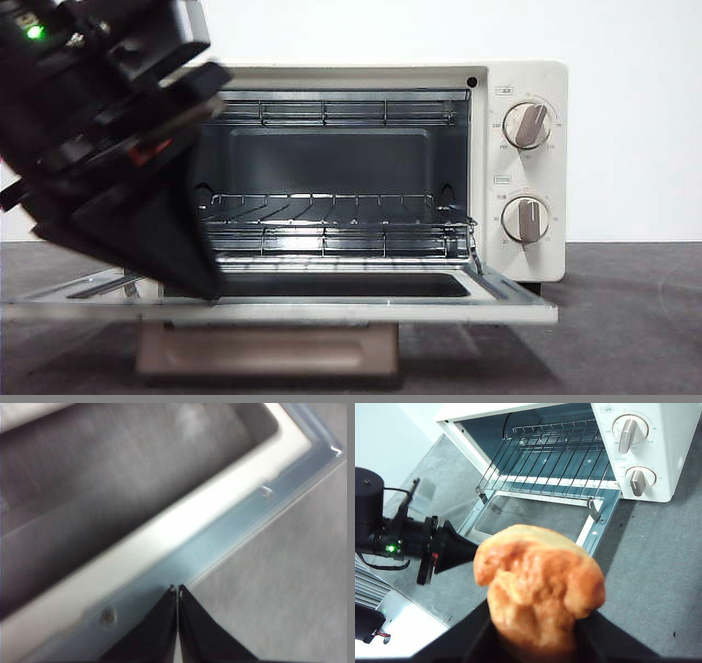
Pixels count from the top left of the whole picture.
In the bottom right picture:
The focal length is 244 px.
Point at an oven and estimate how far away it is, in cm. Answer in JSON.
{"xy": [658, 451], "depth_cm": 26.9}
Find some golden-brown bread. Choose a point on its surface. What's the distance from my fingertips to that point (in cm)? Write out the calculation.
Where the fingertips would meet: pixel (534, 591), depth ~ 12.3 cm
Golden-brown bread: pixel (537, 593), depth ~ 7.8 cm
Forward = object depth - fingertip depth = 7.8 - 12.3 = -4.5 cm
Right of the fingertips ~ 0.0 cm
Down from the fingertips ~ -1.0 cm
Distance = sqrt(forward**2 + right**2 + down**2) = sqrt((-4.5)**2 + 0.0**2 + (-1.0)**2) = 4.6 cm
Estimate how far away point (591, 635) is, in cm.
7.5
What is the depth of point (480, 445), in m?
0.462
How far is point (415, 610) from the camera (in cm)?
48.7
